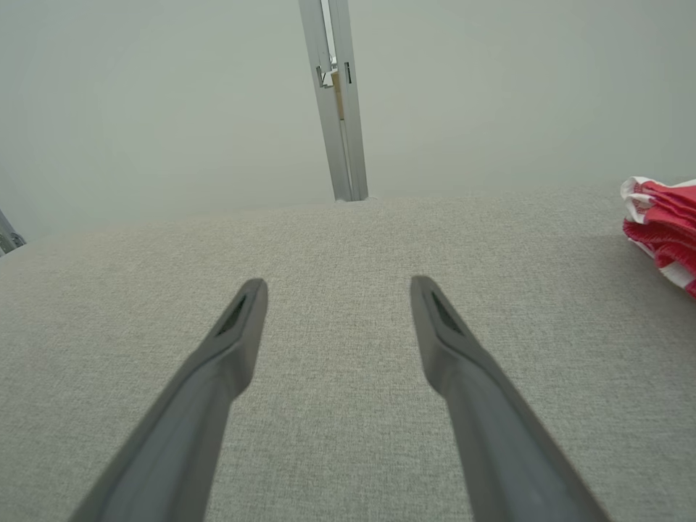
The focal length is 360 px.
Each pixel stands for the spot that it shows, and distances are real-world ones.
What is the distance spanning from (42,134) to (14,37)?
21.0 cm

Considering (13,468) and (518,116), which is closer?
(13,468)

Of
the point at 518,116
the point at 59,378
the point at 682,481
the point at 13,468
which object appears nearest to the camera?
the point at 682,481

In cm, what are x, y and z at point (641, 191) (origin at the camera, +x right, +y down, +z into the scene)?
(20.5, -4.8, 25.7)

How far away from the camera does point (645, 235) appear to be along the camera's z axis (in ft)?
0.84

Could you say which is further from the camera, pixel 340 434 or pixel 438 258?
pixel 438 258

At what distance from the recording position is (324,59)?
64.4cm

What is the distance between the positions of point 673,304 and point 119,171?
99.9 centimetres

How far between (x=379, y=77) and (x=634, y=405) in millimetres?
619

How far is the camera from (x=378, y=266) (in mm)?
323

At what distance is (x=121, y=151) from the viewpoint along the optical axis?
0.80 metres

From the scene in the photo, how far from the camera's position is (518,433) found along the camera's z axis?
0.220ft

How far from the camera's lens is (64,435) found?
222 millimetres

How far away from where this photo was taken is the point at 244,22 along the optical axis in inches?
24.55

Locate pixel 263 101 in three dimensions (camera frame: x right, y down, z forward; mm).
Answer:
(-168, -316, 697)

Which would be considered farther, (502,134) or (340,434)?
(502,134)

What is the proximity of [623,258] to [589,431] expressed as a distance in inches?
6.59

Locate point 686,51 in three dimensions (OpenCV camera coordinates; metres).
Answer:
(0.540, -0.333, 0.571)

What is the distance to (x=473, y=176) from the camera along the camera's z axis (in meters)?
0.73

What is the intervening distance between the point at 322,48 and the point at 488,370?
2.267ft

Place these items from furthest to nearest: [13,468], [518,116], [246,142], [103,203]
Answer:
1. [103,203]
2. [246,142]
3. [518,116]
4. [13,468]

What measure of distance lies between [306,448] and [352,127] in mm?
628

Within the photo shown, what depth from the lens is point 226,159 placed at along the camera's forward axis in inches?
30.48
